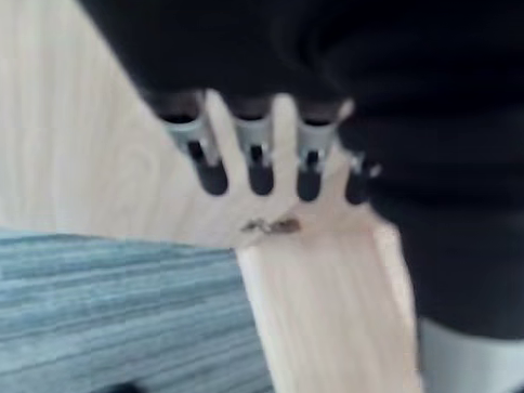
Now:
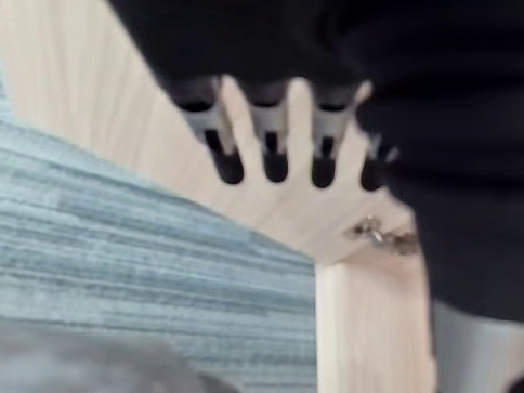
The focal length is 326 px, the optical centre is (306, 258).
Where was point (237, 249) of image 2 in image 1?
[165, 258]
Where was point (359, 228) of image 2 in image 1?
[252, 225]
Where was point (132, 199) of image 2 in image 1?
[61, 248]
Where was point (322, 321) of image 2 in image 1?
[250, 291]
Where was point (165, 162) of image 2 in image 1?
[77, 224]
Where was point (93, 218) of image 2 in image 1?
[35, 275]
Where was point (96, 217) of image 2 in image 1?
[38, 273]
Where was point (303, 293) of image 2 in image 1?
[229, 274]
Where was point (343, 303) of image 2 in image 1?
[261, 276]
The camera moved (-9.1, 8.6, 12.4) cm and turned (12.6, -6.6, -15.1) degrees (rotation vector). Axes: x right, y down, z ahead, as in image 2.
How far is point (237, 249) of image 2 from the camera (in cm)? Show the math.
Match in image 1: (165, 258)
Lens distortion: small
Corrected for the turn = (165, 258) rotated by (-12.6, 6.6, 15.1) degrees = (201, 297)
Disparity in y = 297 - 249 = 48 px
Pixels from centre = 297 - 258 = 39 px
Depth = (focal length * move down - pixels from centre * move ahead) / disparity = (326 * 8.6 - 39 * 12.4) / 48 = (2803.6 - 483.6) / 48 = 2320 / 48 = 48.3 cm
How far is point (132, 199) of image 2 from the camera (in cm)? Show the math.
Match in image 1: (61, 248)
Lens distortion: small
Corrected for the turn = (61, 248) rotated by (-12.6, 6.6, 15.1) degrees = (117, 263)
Disparity in y = 263 - 199 = 64 px
Pixels from centre = 263 - 258 = 5 px
Depth = (focal length * move down - pixels from centre * move ahead) / disparity = (326 * 8.6 - 5 * 12.4) / 64 = (2803.6 - 62) / 64 = 2741.6 / 64 = 42.8 cm
